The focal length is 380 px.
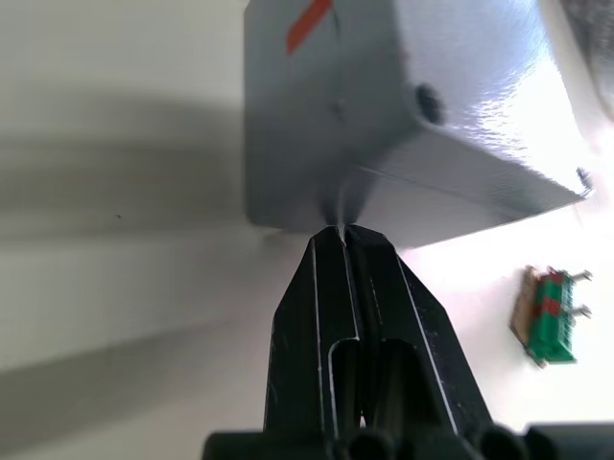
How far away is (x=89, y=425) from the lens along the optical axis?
0.234ft

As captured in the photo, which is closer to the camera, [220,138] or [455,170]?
[455,170]

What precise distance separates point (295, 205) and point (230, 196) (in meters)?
0.019

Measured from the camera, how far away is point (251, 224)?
10.0cm

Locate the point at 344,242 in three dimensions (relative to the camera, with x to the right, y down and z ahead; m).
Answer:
(0.009, 0.004, 0.097)

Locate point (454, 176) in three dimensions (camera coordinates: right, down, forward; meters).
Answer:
(0.029, -0.010, 0.075)

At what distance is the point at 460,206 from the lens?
0.091 metres

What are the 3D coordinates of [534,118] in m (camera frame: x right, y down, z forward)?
(0.053, -0.026, 0.087)

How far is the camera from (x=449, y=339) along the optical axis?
0.062 meters

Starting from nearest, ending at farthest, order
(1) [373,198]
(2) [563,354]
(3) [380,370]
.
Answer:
1. (3) [380,370]
2. (1) [373,198]
3. (2) [563,354]

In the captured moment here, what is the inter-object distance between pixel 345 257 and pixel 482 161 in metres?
0.033

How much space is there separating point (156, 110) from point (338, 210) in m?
0.051

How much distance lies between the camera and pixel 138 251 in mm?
83

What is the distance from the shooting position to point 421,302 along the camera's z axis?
6.8 centimetres

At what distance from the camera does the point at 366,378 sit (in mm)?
64

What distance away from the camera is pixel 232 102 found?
0.349 ft

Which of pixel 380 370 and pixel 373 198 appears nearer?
pixel 380 370

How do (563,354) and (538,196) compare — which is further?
(563,354)

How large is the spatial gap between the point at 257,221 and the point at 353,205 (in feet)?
0.087

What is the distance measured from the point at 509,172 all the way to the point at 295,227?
54 millimetres

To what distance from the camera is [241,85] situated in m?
0.109

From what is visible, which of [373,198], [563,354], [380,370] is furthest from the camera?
[563,354]

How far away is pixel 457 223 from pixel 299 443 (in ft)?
0.249
